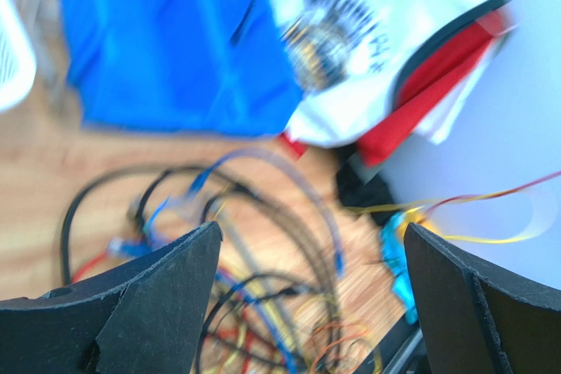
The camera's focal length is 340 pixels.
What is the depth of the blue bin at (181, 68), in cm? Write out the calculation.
Real size ~ 31.3 cm
Edge pixels: (69, 68), (291, 68)
Apparent size = 291 - 69 = 222 px
Distance = focal length * real size / apparent size = 340 * 31.3 / 222 = 47.9 cm
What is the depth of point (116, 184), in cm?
38.1
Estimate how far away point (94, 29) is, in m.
0.340
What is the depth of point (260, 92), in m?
0.604
